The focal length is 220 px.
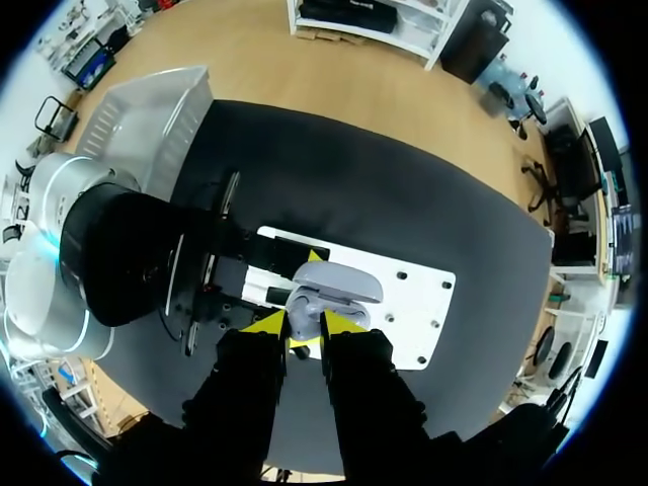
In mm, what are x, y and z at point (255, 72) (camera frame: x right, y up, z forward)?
(-388, 1132, 1127)

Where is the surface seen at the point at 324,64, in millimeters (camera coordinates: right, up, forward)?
(88, 1194, 1136)

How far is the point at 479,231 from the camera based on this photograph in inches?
11.15

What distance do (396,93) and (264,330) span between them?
5.072ft

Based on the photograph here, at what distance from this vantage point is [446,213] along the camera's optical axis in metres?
0.286

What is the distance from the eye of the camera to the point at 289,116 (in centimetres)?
29.8

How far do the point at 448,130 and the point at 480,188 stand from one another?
119.3cm

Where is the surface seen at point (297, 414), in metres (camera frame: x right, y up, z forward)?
(-0.024, -0.288, 0.256)

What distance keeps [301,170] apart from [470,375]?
480mm

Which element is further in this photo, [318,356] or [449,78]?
[449,78]

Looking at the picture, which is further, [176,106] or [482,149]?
[482,149]

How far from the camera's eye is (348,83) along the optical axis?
1.120 meters

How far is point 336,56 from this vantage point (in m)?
1.146

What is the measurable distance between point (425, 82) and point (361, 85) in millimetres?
565

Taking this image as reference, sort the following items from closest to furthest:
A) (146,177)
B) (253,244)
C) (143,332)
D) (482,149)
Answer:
1. (253,244)
2. (146,177)
3. (143,332)
4. (482,149)

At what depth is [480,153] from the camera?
1086 millimetres

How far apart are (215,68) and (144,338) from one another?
1.759 m

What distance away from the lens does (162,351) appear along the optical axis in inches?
10.18

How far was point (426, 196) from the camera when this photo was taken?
0.288 m

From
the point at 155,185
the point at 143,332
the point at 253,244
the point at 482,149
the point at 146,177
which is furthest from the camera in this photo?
the point at 482,149

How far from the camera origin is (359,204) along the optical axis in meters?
0.286

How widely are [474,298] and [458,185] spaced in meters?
0.191

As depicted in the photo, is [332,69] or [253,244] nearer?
[253,244]
